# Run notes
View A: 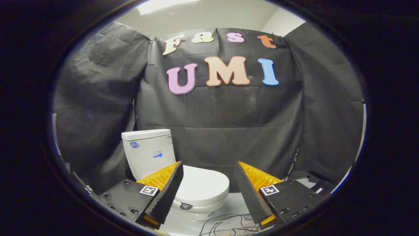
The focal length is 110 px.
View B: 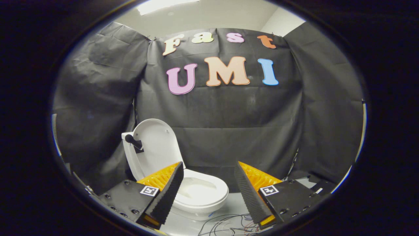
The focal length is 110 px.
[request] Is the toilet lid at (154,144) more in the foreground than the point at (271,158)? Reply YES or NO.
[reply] YES
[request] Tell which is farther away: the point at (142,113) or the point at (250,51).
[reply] the point at (142,113)
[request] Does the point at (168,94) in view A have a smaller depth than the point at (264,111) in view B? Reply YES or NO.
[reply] NO
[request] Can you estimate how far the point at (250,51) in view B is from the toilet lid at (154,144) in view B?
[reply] 1.093 m
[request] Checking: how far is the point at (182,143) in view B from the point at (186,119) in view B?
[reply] 0.226 m
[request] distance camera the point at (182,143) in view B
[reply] 0.839 m
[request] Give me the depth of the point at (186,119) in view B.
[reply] 0.839 m
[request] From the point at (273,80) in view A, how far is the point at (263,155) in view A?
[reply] 0.699 m
